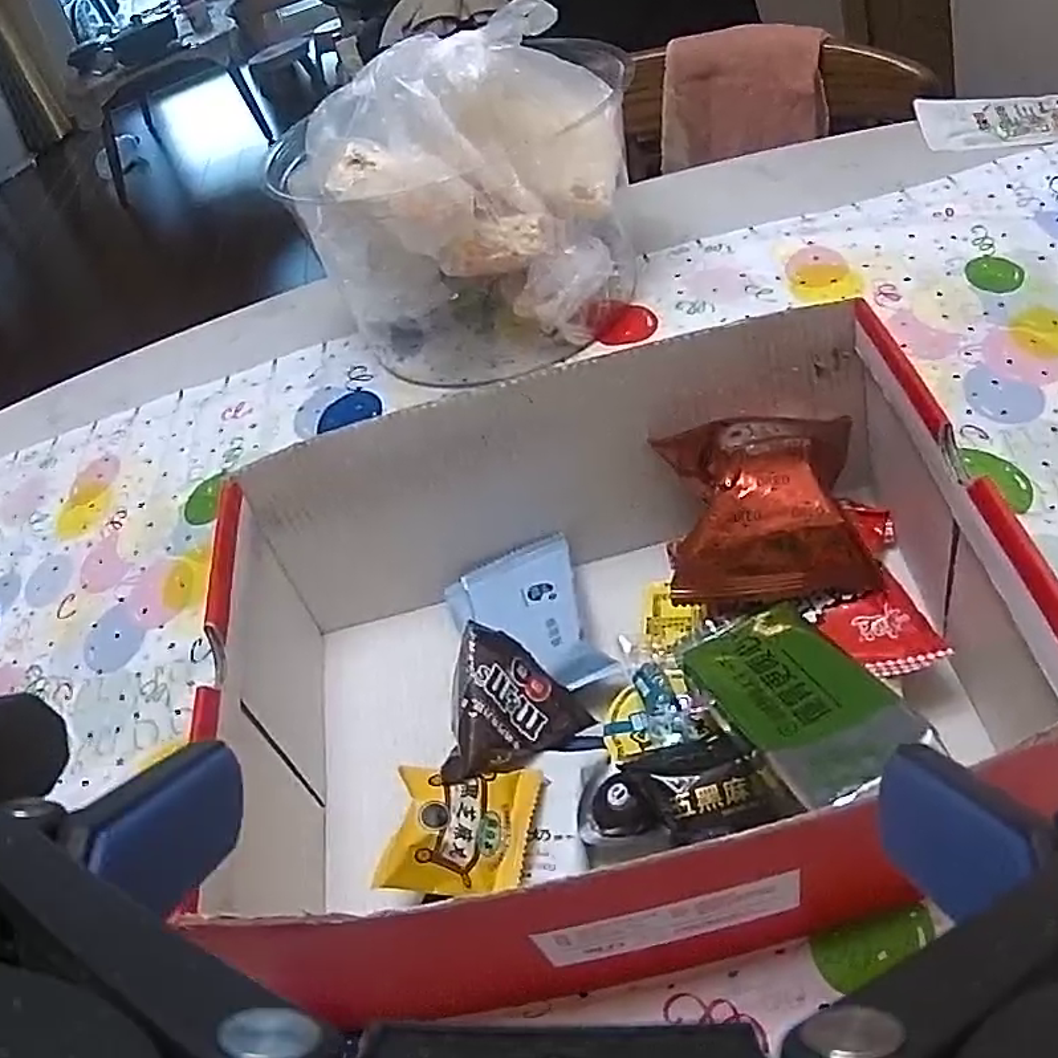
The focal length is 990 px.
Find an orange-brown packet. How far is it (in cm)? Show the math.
Position in the image: (765, 513)
Edge pixels: (757, 416), (782, 602)
Size in pixels = sqrt((782 - 757)**2 + (602 - 416)**2) = 188 px
Physical size ~ 7.4 cm
Distance = focal length * physical size / size in pixels = 990 * 7.4 / 188 = 39.0 cm
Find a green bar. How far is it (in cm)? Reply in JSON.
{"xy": [790, 700], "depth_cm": 31.7}
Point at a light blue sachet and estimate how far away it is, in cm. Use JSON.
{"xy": [528, 599], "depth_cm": 43.3}
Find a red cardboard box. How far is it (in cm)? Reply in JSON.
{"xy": [694, 912], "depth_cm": 27.7}
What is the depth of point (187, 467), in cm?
61.5
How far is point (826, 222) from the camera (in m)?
0.645
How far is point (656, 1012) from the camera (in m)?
0.309
